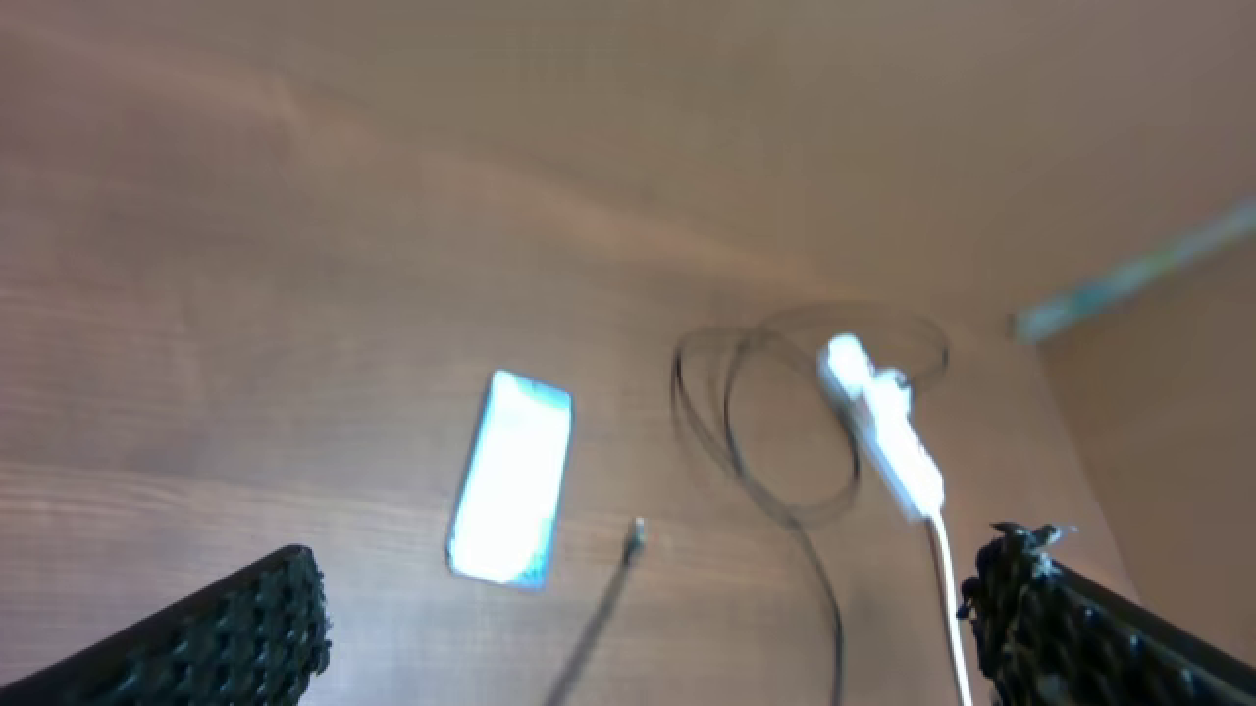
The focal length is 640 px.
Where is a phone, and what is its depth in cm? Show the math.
Pixel: (513, 489)
Endpoints: (491, 581), (540, 384)
Apparent size = √((540 − 491)² + (581 − 384)²) = 203 px
True size ≈ 16.7 cm
Distance = focal length × true size / apparent size = 640 × 16.7 / 203 = 52.7 cm
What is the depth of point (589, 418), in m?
0.574
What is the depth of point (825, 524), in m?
0.648
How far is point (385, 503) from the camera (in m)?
0.458
